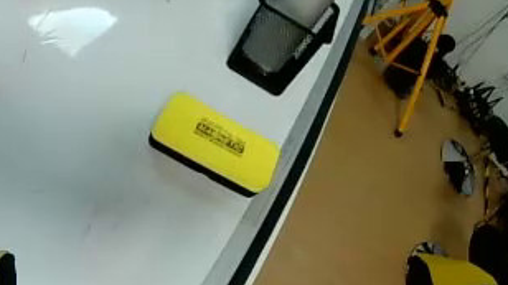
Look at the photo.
Give a pixel on an eraser, and its distance along the optical axis in centimeters.

(211,142), 29.4 centimeters

